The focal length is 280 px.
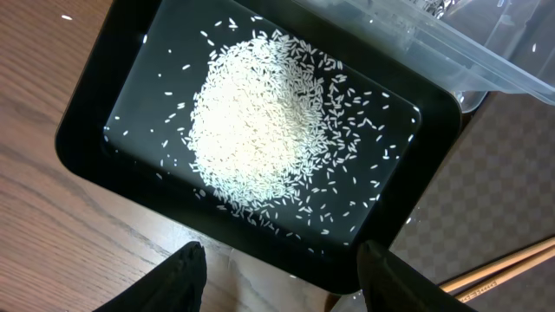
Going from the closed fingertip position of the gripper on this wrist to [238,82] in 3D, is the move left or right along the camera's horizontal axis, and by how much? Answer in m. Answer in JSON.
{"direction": "left", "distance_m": 0.034}

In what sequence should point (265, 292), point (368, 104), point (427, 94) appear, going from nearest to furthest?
point (427, 94)
point (368, 104)
point (265, 292)

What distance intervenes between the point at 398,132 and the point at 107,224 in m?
0.284

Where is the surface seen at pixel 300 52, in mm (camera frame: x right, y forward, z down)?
(18, 244, -90)

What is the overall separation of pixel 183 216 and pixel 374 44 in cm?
20.7

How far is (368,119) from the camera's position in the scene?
0.840 ft

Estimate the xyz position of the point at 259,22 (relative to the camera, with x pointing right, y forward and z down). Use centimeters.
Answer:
(-1.7, 23.8, -11.4)

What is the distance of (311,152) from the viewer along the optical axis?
0.257 metres

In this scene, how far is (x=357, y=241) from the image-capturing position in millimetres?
272

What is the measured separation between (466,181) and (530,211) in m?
0.077

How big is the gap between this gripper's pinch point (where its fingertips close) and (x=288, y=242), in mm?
181

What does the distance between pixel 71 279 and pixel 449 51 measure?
367 mm

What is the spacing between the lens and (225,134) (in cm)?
25.0

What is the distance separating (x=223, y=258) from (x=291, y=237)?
71 mm

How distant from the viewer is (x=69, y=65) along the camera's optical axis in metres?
0.239

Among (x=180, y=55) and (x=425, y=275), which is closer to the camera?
(x=180, y=55)

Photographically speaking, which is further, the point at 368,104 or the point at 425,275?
the point at 425,275

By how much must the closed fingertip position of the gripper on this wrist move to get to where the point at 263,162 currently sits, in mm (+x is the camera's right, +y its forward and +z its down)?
(-14, 161, -29)

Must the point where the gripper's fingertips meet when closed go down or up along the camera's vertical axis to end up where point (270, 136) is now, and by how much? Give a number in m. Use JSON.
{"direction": "up", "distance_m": 0.052}

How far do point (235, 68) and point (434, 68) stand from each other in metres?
0.160

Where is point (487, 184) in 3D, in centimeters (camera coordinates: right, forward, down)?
(20.4, 27.3, 2.7)

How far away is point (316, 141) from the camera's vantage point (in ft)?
0.840

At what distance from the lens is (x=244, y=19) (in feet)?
0.779

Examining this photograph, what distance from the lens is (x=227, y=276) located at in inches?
10.94

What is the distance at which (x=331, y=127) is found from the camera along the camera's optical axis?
0.255 meters

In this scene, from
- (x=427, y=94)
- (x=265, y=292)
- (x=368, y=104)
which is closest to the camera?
(x=427, y=94)

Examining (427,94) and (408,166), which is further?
(408,166)
